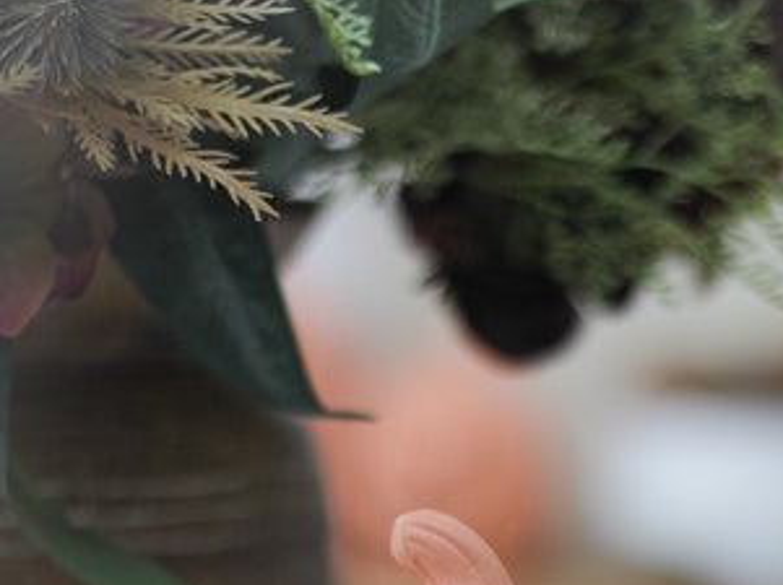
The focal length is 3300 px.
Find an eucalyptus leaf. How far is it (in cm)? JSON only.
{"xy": [212, 284], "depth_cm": 65.8}
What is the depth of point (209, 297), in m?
0.66
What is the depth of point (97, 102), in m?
0.61
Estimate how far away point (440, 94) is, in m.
0.72
